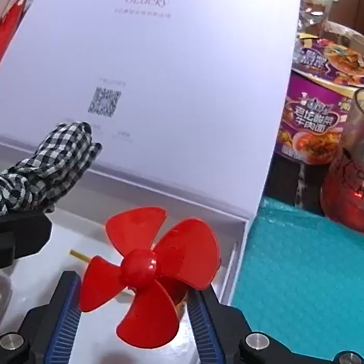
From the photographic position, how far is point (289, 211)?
0.257 m

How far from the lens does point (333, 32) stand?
1.990ft

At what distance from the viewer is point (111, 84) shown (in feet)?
0.666

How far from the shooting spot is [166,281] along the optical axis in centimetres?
10.1

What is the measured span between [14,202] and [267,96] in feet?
0.505

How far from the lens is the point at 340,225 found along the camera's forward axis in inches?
9.92

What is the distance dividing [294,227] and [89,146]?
17.5 centimetres

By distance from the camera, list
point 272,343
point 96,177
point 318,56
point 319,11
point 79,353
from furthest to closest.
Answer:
1. point 319,11
2. point 318,56
3. point 96,177
4. point 79,353
5. point 272,343

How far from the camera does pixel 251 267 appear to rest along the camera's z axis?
8.62 inches

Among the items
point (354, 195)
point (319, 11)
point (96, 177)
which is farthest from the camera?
point (319, 11)

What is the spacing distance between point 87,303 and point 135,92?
5.51 inches

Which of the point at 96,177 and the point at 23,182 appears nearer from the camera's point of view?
the point at 23,182

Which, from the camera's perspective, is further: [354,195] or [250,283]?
[354,195]

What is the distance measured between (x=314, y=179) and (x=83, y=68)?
240 mm

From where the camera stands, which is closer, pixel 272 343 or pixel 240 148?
pixel 272 343

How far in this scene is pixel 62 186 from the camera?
13.2cm

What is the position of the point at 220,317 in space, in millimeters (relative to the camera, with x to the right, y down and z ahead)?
(12, 39, 88)

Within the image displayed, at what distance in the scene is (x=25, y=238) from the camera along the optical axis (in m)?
0.111

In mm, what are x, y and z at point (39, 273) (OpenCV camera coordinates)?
(-97, 63, 198)

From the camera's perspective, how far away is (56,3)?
8.92 inches

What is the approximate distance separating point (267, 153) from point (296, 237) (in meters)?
0.089

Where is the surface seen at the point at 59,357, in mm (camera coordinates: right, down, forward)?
(-32, 48, 73)

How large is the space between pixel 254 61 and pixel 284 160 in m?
0.155
